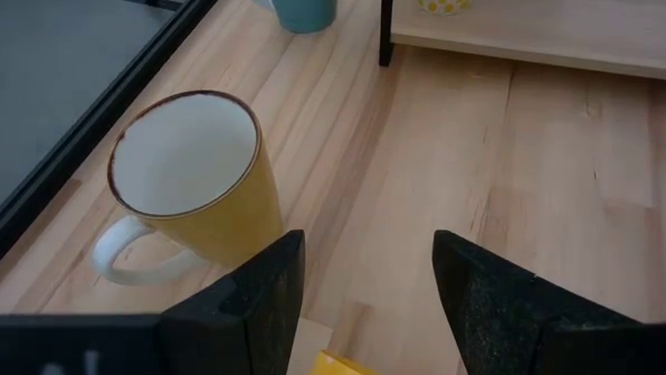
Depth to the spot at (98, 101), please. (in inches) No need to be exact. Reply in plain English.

I'd estimate 15 inches.

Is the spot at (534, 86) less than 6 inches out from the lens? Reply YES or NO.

NO

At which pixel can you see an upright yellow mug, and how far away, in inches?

(196, 172), 8 inches

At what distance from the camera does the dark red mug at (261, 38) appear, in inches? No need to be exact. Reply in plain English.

I can't tell, because I don't see any dark red mug.

